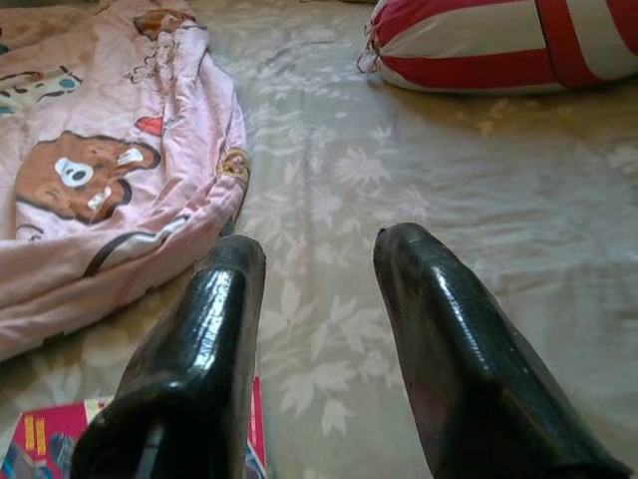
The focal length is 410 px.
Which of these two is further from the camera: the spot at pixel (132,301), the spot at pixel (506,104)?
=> The spot at pixel (506,104) is the more distant one.
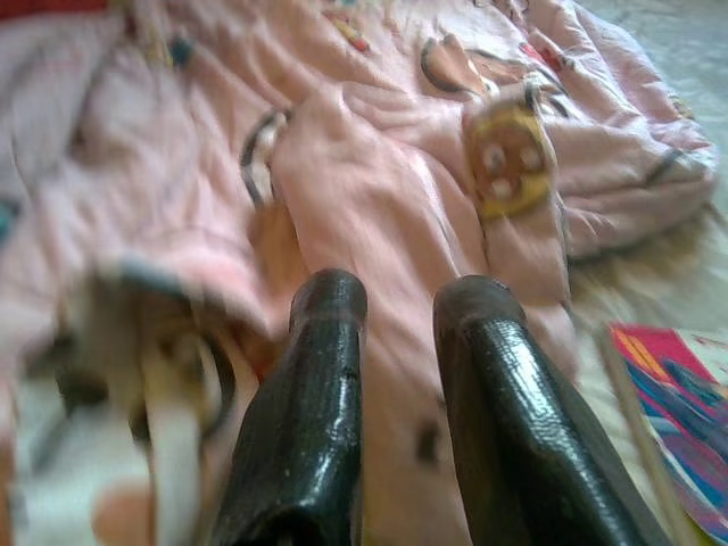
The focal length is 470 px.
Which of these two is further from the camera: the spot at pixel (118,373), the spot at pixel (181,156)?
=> The spot at pixel (181,156) is the more distant one.
